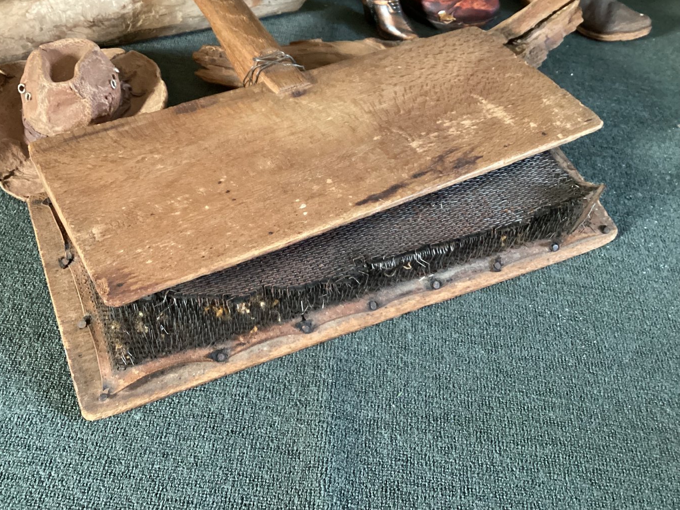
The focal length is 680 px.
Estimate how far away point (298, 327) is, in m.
0.365
